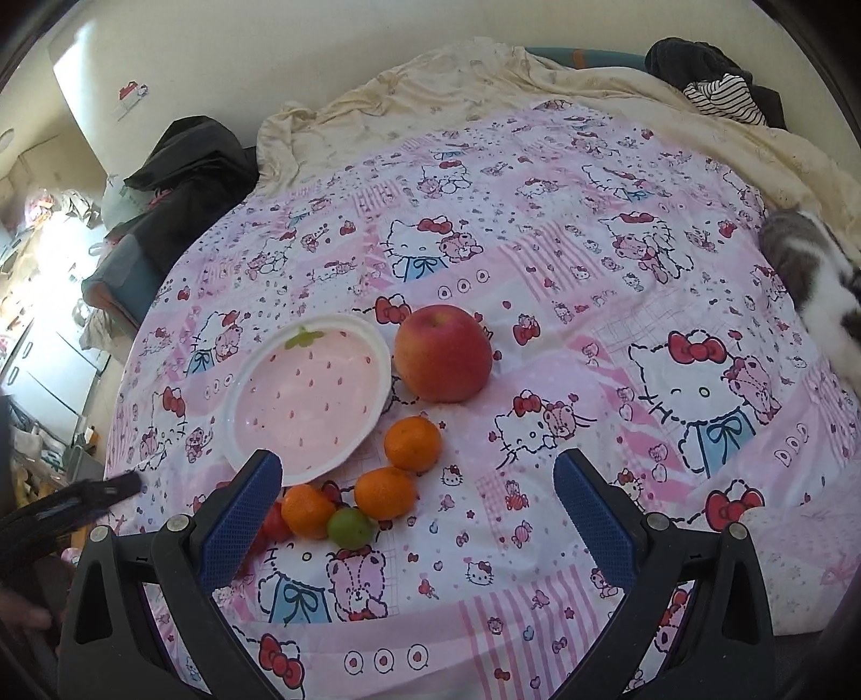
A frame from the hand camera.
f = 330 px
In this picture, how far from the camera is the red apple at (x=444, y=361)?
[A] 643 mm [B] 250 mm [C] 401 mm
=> [B]
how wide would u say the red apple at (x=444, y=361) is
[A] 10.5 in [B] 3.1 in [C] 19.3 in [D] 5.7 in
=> [B]
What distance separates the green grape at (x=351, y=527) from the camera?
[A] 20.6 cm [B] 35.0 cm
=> [A]
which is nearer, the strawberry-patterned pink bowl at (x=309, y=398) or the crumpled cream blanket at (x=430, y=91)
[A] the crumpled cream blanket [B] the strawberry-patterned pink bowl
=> [B]
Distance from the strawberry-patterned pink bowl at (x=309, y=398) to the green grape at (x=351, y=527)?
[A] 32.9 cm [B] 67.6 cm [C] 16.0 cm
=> [C]
